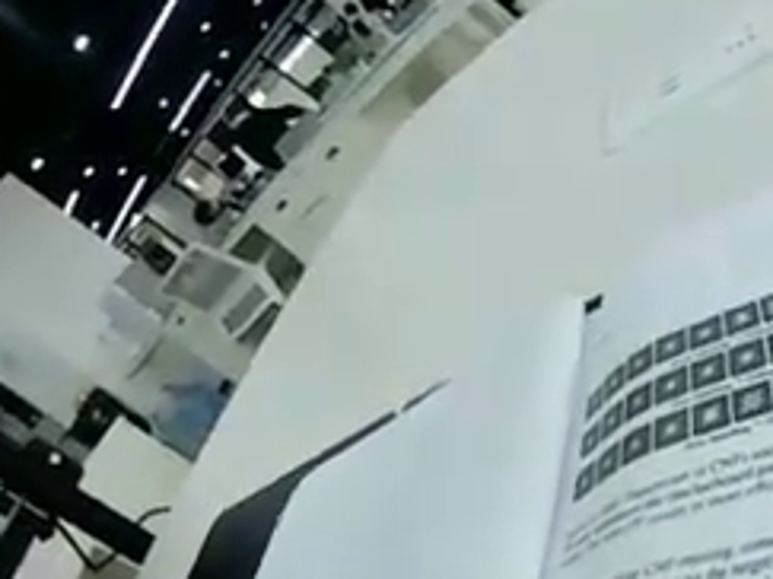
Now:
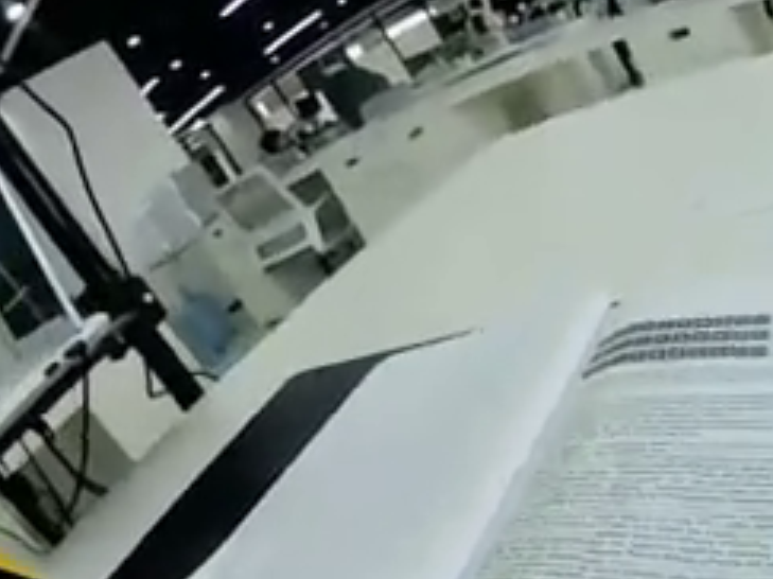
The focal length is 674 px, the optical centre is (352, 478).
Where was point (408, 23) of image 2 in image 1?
[297, 52]
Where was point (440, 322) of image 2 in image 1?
[367, 399]
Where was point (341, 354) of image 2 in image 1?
[263, 478]
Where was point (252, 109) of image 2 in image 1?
[181, 186]
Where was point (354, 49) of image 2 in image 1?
[255, 95]
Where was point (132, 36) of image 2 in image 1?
[33, 160]
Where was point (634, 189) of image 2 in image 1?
[567, 116]
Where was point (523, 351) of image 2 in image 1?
[479, 439]
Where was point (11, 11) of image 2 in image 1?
out of view
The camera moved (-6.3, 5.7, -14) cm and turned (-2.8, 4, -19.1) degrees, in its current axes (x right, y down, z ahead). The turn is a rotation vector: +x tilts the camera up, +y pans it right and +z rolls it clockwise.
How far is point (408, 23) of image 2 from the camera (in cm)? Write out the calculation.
Match in image 1: (297, 52)
Lens distortion: too large to triangulate
Depth by eye ≈ 473.3 cm
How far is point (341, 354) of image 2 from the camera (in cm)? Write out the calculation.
Match in image 1: (263, 478)
Lens distortion: small
Corrected for the turn = (263, 478) rotated by (2.8, -4, 19.1) degrees = (226, 408)
Disparity in x = 226 − 341 = -115 px
Pixels from centre = 226 − 352 = -126 px
Depth = (focal length × move right − pixels from centre × move ahead) ÷ disparity = (674 × (-6.3) − (-126) × (-14)) ÷ (-115) = (-4246.2 − 1764) ÷ (-115) = -6010.2 ÷ (-115) = 52.3 cm
